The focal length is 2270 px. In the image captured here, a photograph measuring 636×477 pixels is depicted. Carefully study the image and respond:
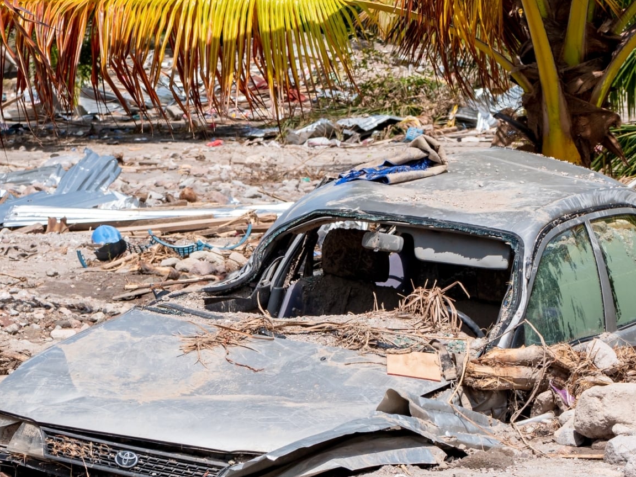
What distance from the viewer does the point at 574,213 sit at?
38.7ft

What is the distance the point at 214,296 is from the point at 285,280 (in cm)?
42

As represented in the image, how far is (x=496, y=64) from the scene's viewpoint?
18.7 meters

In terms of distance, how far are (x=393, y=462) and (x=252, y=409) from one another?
25.8 inches

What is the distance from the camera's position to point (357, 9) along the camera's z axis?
16.8m

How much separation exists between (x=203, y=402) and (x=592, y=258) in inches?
103

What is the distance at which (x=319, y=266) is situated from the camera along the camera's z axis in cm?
1337

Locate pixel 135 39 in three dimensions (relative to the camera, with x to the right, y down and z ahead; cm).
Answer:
(-106, -116, 1325)

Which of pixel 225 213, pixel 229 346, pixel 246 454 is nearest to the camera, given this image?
pixel 246 454

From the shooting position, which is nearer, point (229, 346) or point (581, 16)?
point (229, 346)

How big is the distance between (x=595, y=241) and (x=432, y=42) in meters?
7.64

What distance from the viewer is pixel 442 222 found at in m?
11.3

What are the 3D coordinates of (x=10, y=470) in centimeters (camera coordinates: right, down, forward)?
(-151, 114, 1115)

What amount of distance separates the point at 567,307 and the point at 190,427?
2471mm

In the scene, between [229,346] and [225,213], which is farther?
[225,213]

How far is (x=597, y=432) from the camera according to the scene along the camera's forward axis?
10.8m

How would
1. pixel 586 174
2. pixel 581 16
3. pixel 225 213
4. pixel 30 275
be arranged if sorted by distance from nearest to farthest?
1. pixel 586 174
2. pixel 581 16
3. pixel 30 275
4. pixel 225 213

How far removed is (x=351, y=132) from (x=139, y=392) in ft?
115

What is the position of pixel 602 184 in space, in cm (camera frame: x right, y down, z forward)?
(159, -30, 1270)

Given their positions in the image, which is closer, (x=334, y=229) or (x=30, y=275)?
(x=334, y=229)

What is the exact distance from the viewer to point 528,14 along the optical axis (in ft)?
56.7

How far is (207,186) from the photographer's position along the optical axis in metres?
33.1

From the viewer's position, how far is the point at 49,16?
1306cm
